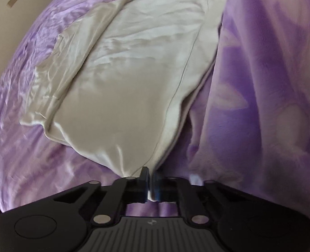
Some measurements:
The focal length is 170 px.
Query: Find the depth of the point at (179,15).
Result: 27.0 cm.
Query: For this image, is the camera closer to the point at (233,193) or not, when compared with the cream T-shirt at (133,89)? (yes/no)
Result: Yes.
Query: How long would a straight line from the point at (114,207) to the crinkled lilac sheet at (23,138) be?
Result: 49.0 cm.
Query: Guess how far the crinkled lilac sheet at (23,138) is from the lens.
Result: 38.4 cm.
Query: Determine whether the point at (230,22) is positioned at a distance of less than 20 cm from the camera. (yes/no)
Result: Yes.
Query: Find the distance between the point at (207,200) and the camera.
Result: 8.1 cm.
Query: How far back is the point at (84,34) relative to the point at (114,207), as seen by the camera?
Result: 35.9 cm.
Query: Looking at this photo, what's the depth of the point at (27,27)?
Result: 122.4 cm.
